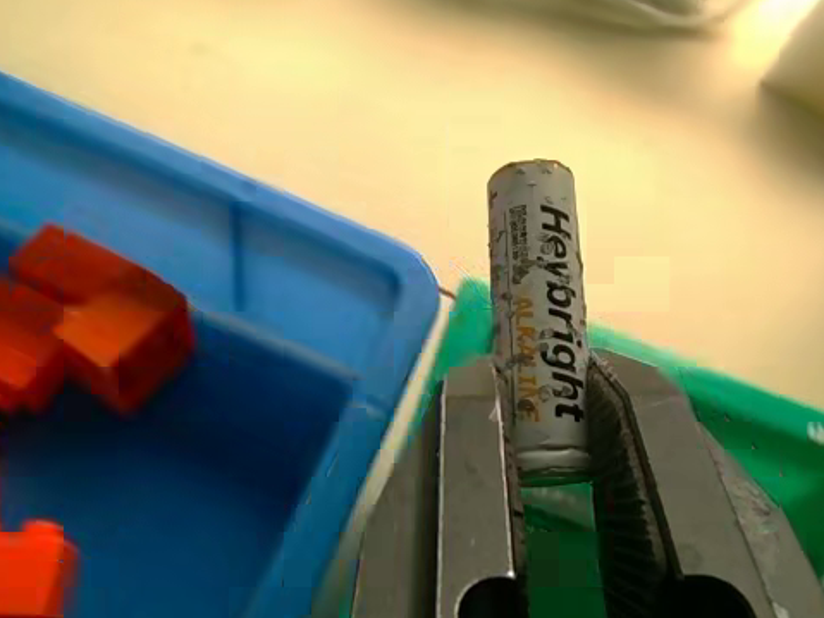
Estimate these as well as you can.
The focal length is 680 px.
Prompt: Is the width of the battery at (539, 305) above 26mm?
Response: no

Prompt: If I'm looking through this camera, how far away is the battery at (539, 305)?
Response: 0.103m or so.

